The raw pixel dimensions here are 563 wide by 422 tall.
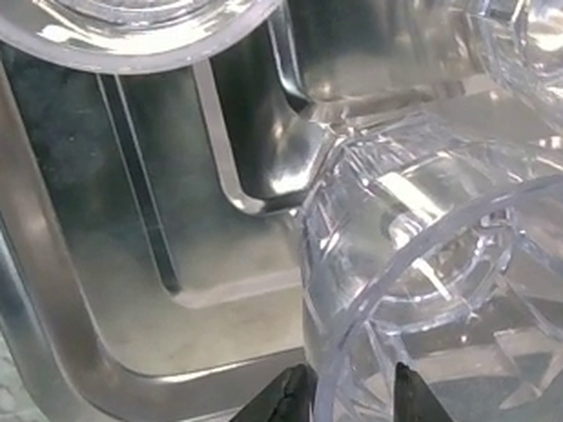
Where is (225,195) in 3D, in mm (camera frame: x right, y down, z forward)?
(-15, -4, 199)

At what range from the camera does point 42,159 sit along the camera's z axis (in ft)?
0.629

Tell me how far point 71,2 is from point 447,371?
0.141m

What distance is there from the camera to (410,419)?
0.106 m

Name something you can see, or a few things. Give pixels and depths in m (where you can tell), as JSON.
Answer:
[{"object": "glass", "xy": [543, 335]}, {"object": "tray", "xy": [33, 299], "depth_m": 0.197}]

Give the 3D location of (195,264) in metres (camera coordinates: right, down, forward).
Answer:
(-0.023, 0.015, 0.204)

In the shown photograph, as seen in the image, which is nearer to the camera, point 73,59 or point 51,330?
point 73,59

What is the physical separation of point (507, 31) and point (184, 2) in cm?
8.3

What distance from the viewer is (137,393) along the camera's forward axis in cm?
21.0

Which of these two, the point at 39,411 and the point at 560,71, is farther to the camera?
the point at 39,411

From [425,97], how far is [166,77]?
0.068 meters

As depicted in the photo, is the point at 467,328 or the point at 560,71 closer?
the point at 560,71

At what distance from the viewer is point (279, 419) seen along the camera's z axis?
0.113m

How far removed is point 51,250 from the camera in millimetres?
197

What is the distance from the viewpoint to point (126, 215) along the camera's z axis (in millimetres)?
198

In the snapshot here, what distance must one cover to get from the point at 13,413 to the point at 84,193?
70mm

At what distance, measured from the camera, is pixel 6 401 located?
8.31 inches

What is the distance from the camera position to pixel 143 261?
20.2 centimetres
